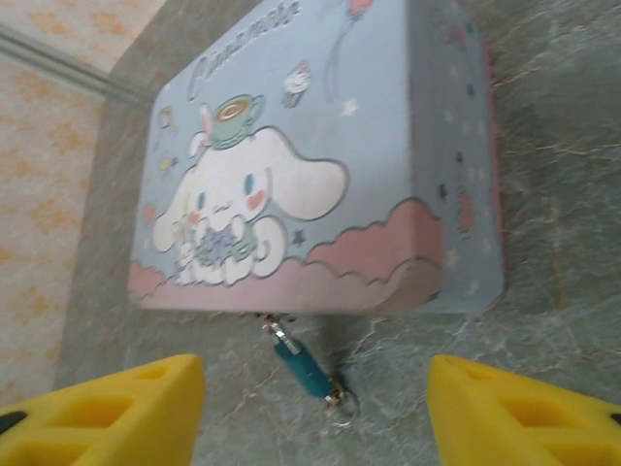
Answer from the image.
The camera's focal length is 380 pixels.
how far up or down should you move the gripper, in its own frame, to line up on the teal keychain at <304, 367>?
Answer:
54 millimeters down
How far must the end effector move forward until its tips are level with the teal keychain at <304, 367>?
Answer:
54 millimeters
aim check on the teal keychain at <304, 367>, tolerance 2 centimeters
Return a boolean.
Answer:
false
